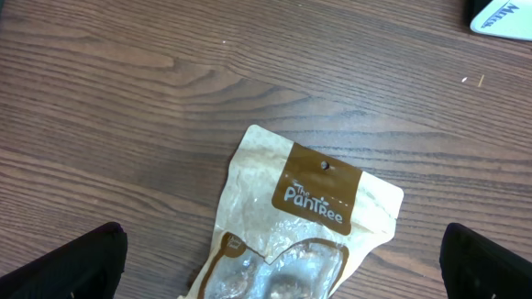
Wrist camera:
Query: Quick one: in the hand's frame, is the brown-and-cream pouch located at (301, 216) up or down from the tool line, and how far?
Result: down by 0.096 m
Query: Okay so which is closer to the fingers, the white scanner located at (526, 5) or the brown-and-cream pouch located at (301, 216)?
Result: brown-and-cream pouch
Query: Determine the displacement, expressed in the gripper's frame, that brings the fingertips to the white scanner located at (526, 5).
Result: right by 0.207 m, up by 0.061 m, forward by 0.199 m
